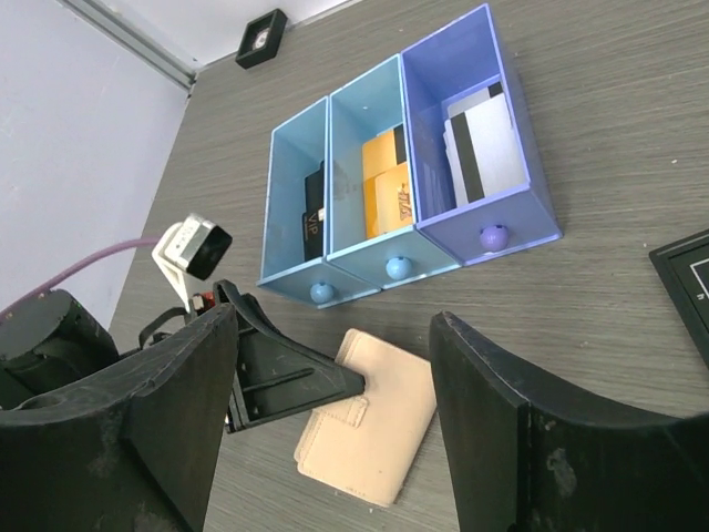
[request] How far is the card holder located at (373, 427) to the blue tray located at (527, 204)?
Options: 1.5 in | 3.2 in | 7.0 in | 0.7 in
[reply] 7.0 in
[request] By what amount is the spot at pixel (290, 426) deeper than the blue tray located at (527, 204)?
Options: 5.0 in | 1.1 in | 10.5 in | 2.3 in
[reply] 5.0 in
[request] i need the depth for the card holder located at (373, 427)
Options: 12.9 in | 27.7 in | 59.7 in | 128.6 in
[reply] 12.9 in
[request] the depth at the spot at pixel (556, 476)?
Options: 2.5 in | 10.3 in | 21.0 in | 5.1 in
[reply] 2.5 in
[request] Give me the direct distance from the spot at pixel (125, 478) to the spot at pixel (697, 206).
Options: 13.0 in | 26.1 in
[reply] 13.0 in
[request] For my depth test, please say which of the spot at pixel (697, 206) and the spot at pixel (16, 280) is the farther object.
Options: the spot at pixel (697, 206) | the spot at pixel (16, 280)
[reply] the spot at pixel (16, 280)
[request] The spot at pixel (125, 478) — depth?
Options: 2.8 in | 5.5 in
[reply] 2.8 in
